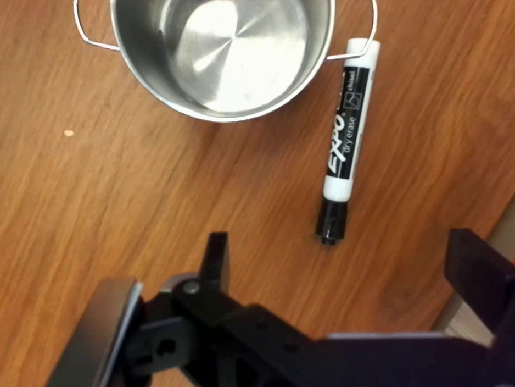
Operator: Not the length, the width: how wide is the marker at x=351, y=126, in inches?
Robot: Looks like 0.7 inches.
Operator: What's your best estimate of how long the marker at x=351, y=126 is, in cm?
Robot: I make the marker at x=351, y=126 about 12.0 centimetres.
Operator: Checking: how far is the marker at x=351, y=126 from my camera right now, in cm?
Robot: Roughly 23.0 centimetres.
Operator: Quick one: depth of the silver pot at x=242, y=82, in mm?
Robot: The camera is 235 millimetres from the silver pot at x=242, y=82.
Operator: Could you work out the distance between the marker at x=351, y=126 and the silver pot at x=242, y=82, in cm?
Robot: Straight line: 6.8 centimetres.
